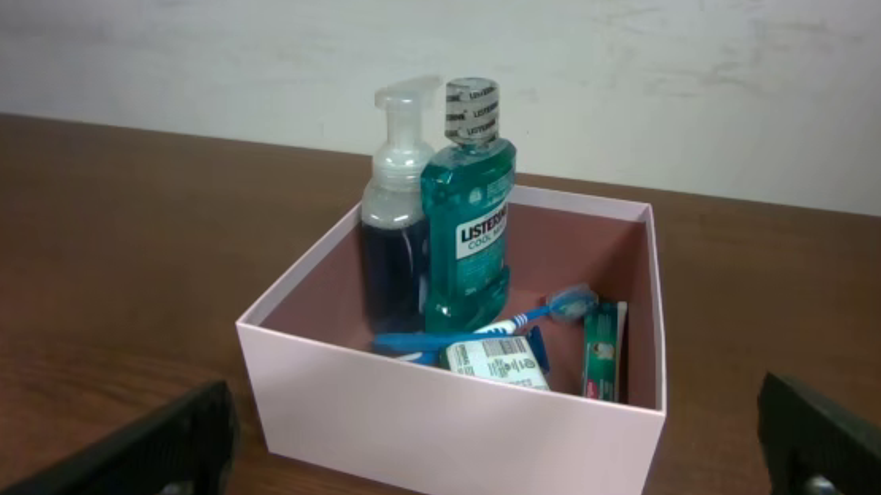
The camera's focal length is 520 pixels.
Gripper needs to go left or right to reach the mouthwash located at (469, 172)?
Left
In the direction the fingers point, how far is the mouthwash located at (469, 172) ahead of the jaws in meters?
0.216 meters
